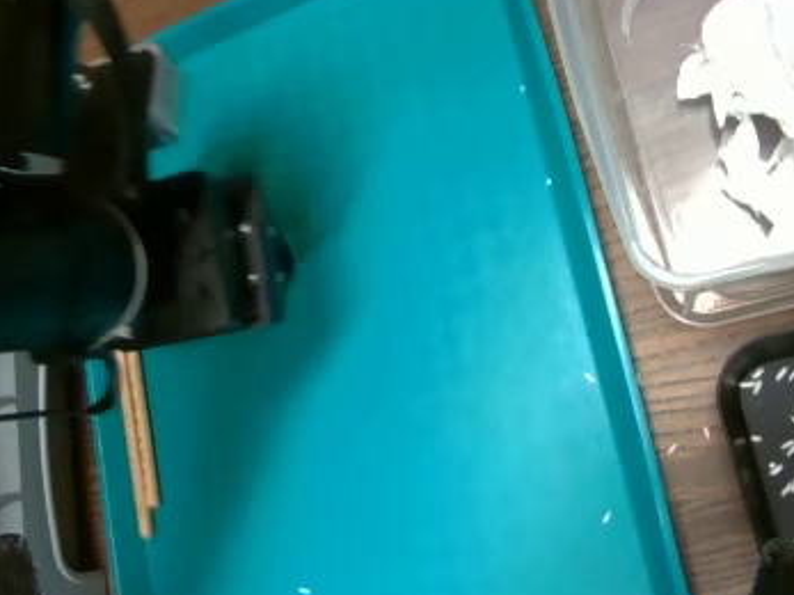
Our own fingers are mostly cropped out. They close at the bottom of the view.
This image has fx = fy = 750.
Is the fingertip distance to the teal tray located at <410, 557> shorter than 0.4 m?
yes
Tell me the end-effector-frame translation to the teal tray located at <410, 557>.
0.008 m right, 0.196 m down, 0.212 m forward
